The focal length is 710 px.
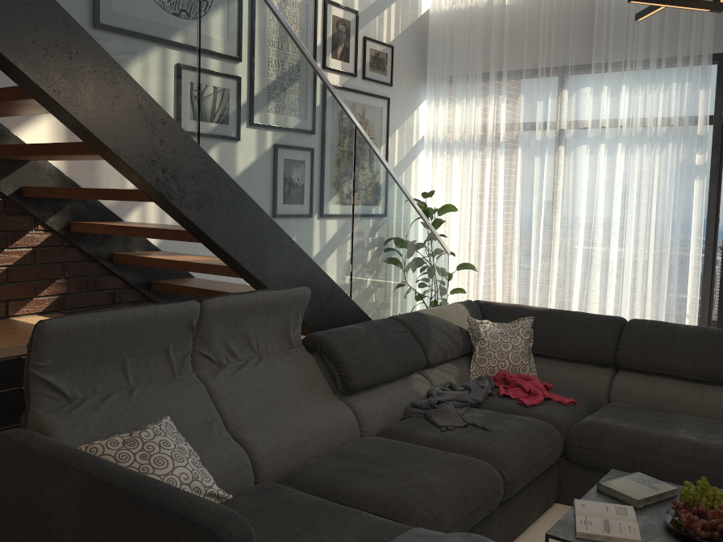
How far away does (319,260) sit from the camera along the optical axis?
3.54 meters

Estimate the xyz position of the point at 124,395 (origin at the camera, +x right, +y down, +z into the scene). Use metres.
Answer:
(-0.81, 0.43, 2.46)

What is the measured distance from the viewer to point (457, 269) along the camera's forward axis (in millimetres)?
6032

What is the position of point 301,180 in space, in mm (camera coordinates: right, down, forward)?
(-286, -429, 3381)

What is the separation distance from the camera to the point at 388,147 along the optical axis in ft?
19.7

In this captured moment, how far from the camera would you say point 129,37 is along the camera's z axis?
8.41 feet

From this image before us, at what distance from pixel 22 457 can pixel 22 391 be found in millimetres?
982

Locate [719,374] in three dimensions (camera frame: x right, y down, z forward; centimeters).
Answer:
(176, 51, 350)

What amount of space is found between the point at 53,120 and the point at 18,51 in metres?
1.46

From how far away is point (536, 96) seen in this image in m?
5.79

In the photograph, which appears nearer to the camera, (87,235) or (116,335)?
(116,335)

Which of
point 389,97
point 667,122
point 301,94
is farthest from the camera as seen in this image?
point 389,97

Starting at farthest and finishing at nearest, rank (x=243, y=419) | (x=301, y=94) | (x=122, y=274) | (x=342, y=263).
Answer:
(x=122, y=274) > (x=342, y=263) > (x=301, y=94) > (x=243, y=419)

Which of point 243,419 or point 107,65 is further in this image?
point 243,419

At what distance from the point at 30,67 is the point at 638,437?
2.74 metres

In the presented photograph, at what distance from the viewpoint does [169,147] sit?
269 cm

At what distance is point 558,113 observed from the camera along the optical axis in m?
5.64

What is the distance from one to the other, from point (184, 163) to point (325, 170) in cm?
92

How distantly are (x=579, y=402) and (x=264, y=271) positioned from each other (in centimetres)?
170

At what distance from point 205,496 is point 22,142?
2.13 m

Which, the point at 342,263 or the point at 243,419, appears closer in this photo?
the point at 243,419

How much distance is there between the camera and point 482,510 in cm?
255

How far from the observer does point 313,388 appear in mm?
3087
